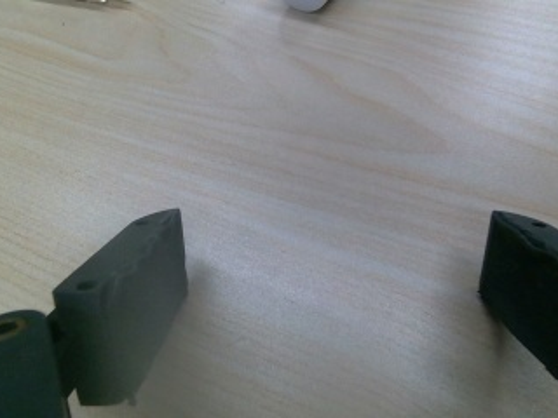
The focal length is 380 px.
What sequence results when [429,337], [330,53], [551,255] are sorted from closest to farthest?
1. [551,255]
2. [429,337]
3. [330,53]

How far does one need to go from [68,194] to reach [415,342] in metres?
0.11

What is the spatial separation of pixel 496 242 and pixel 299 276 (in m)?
0.05

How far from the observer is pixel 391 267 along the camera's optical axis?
0.341 ft

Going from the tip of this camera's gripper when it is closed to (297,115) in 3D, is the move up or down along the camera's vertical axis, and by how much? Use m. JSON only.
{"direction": "up", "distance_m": 0.039}

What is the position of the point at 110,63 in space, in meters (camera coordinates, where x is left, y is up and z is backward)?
(0.064, 0.056, -0.149)

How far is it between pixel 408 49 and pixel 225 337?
0.12m

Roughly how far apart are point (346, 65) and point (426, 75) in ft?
0.10

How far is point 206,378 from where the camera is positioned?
0.305 ft

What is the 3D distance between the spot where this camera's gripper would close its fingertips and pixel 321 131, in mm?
36

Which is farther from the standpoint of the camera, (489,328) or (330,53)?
(330,53)

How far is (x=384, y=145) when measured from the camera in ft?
0.41

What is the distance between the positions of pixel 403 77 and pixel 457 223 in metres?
0.06

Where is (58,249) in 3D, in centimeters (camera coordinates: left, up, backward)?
(6.3, -1.2, -11.2)

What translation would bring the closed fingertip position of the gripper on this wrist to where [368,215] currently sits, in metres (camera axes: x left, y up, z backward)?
(-0.011, 0.005, 0.000)

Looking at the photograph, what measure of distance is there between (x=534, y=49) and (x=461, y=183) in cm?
7.6

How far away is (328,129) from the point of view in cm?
12.8

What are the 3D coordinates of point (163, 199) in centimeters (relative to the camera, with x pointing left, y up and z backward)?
(3.5, 0.3, -11.8)

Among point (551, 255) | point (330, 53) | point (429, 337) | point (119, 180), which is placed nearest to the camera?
point (551, 255)

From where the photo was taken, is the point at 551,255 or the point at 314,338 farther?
the point at 314,338

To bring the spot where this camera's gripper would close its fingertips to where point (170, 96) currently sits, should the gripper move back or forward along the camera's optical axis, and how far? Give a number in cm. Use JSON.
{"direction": "forward", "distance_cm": 2.7}

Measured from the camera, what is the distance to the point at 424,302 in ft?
0.32

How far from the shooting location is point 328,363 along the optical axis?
93mm

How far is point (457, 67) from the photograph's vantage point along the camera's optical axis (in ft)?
0.46

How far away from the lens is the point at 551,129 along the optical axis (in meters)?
0.12

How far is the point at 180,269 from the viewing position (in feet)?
0.32

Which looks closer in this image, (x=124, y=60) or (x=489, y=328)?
(x=489, y=328)
